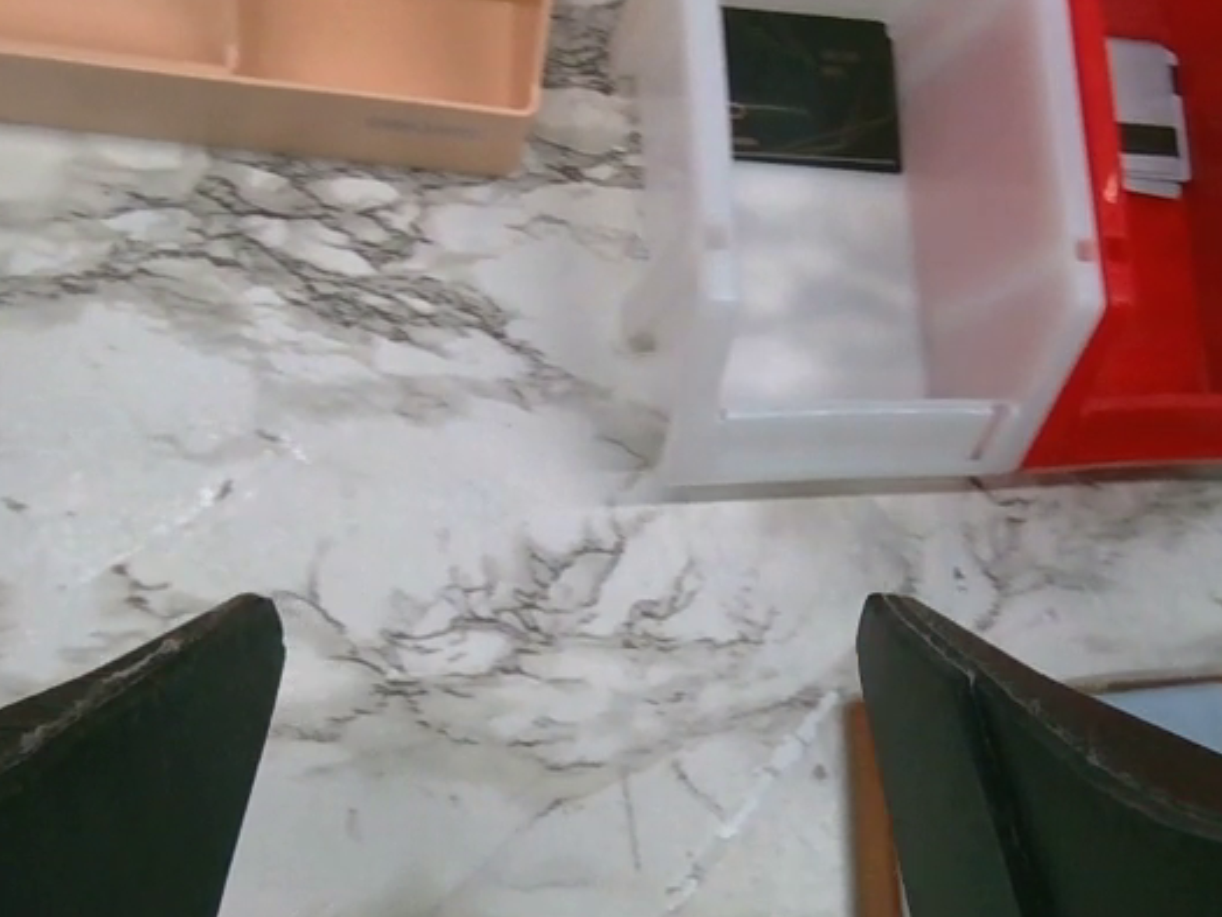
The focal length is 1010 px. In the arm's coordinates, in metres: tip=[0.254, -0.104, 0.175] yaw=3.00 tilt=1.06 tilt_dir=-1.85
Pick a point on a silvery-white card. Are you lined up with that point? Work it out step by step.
Silvery-white card: pixel (1146, 117)
Where the gripper would land if it went straight down: (465, 642)
Gap right in the picture ≈ 0.255 m
Gap up in the picture ≈ 0.201 m
Picture right, in the arm's axes = (cos(yaw), sin(yaw)) = (cos(3.00), sin(3.00)) = (-0.990, 0.141)
Picture up, in the arm's axes = (-sin(yaw), cos(yaw)) = (-0.141, -0.990)
Move = gap right * picture right + gap up * picture up = 0.255 * (-0.990, 0.141) + 0.201 * (-0.141, -0.990) = (-0.281, -0.163) m
Goal = tip + move = (0.254, -0.104) + (-0.281, -0.163) = (-0.027, -0.267) m
Distance to move = sqrt((-0.281)^2 + (-0.163)^2) = 0.325 m
Lined up (within 0.02 m)? 0.325 >= 0.02, so no
